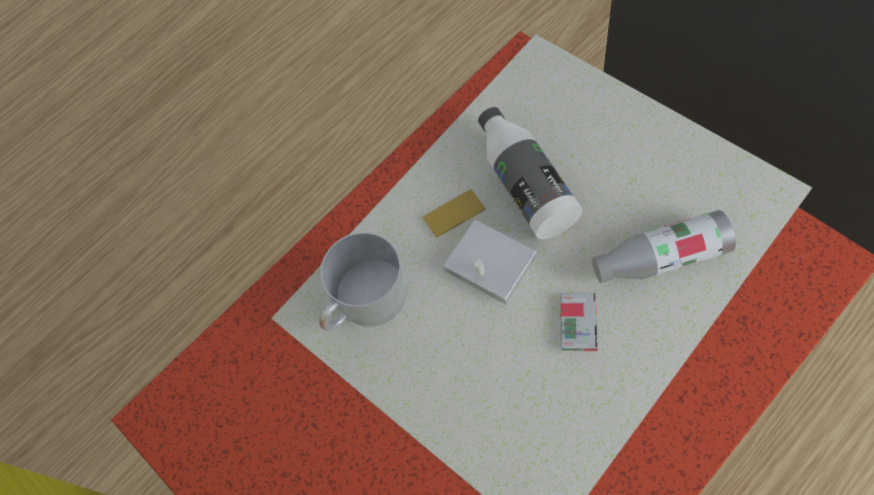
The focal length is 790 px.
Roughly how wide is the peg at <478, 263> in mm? 9
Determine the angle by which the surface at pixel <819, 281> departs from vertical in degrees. 90
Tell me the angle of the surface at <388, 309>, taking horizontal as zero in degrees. 88
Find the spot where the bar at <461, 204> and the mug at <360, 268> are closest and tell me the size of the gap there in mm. 58
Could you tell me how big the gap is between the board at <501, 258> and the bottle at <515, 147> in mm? 14
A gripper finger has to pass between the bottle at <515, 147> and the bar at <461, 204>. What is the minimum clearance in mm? 34
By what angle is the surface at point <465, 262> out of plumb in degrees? 90
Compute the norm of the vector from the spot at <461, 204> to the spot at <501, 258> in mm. 92
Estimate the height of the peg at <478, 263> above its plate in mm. 22
